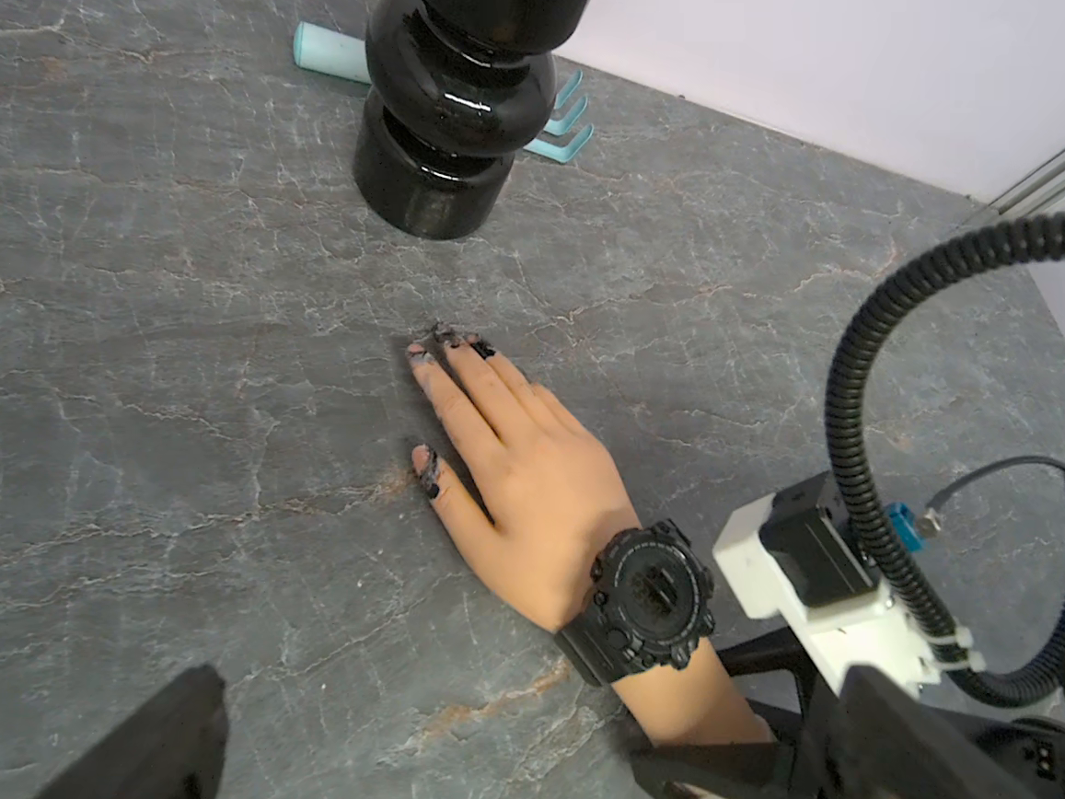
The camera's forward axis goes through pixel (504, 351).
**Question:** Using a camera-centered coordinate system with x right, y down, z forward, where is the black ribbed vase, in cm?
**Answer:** (-2.1, -13.5, 27.6)

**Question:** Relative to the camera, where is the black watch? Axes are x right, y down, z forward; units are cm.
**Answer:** (4.9, 10.4, 24.7)

